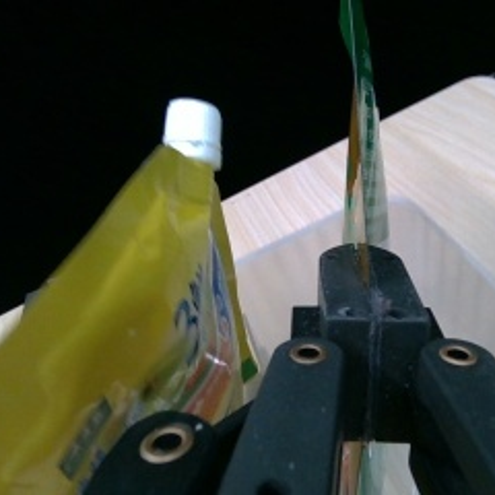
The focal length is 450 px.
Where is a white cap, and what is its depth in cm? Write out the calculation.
Position in the image: (190, 135)
Endpoints: (163, 135), (219, 135)
Apparent span = 219 - 163 = 56 px
Actual span ≈ 2.0 cm
Depth = focal length · actual span / apparent span = 450 · 2.0 / 56 = 16.1 cm
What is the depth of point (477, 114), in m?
0.448
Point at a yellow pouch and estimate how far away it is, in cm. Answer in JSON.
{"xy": [118, 351], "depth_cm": 11.4}
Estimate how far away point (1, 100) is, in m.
0.680
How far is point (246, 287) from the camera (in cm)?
26.7
